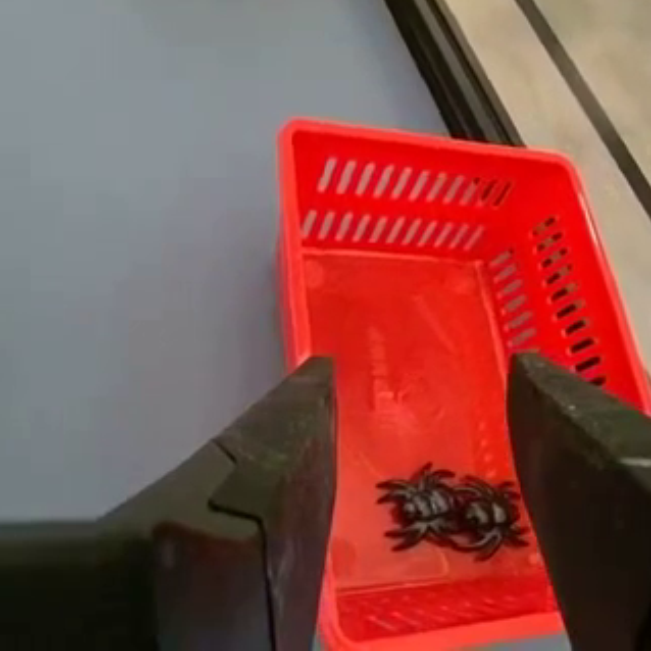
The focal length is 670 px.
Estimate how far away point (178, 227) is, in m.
0.243
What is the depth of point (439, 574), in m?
0.213
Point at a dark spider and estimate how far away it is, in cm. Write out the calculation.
Location: (423, 498)
Edges: (416, 472), (419, 542)
Size in the image = sqrt((419 - 416)^2 + (542 - 472)^2) = 70 px
Actual size: about 2.2 cm
Depth = focal length * actual size / size in the image = 670 * 2.2 / 70 = 21.1 cm
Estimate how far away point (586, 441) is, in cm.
7.5
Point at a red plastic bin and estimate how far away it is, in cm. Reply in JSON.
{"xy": [445, 272], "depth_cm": 27.2}
